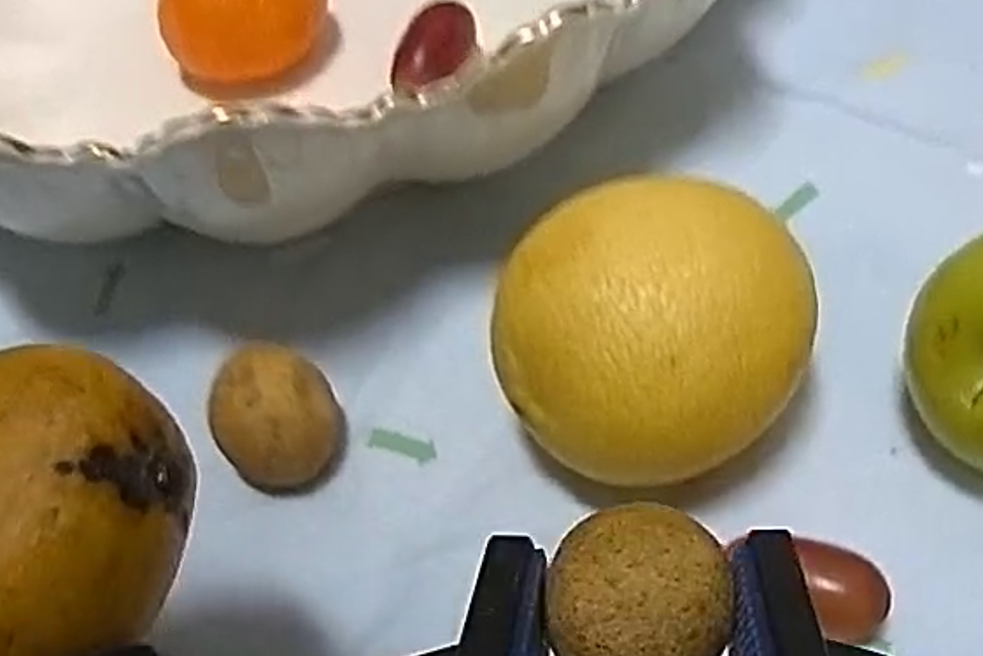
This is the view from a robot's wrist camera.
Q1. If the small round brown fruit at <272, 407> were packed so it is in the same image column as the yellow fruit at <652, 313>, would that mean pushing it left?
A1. No.

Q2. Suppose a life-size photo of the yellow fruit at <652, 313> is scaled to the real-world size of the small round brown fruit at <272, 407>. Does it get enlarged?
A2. No.

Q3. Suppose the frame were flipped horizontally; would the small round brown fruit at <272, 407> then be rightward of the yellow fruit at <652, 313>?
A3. Yes.

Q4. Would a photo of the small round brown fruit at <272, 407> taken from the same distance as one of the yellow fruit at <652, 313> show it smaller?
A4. Yes.

